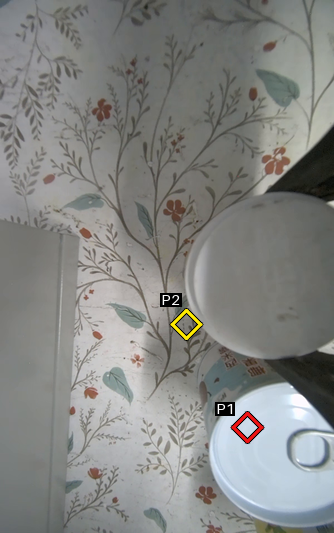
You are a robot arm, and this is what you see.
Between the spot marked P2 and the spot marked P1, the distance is 7.2 cm.
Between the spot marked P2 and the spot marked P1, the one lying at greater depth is the spot marked P2.
